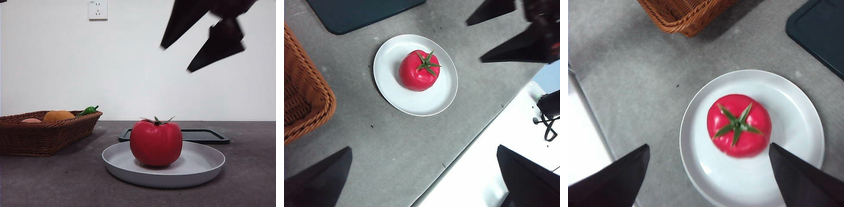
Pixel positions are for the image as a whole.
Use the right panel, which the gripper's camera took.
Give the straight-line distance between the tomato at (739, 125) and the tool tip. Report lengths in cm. 9.9 cm
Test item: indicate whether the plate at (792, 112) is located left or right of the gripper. right
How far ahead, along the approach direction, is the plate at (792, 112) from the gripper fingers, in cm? 13.4 cm
